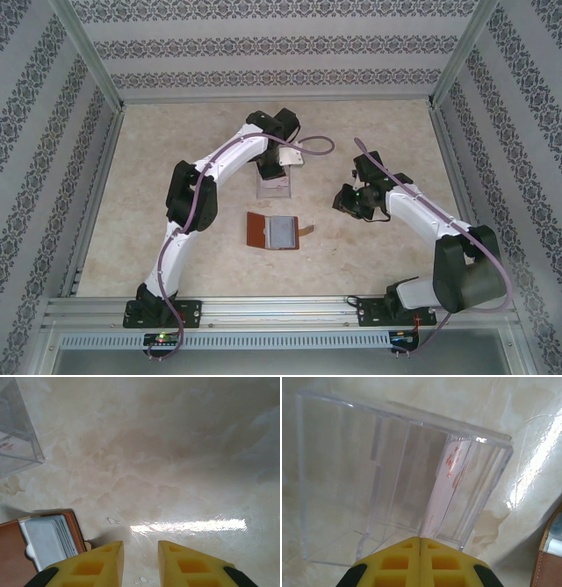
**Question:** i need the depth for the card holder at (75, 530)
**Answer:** It's 7.9 in away.

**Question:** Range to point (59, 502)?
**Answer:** About 8.1 in.

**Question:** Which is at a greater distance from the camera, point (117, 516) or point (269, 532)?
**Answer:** I think point (117, 516).

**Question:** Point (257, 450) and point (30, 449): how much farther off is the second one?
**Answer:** The gap is 3.5 in.

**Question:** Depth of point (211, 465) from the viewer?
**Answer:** Estimated at 4.9 in.

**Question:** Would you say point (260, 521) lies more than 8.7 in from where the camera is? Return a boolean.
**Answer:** false

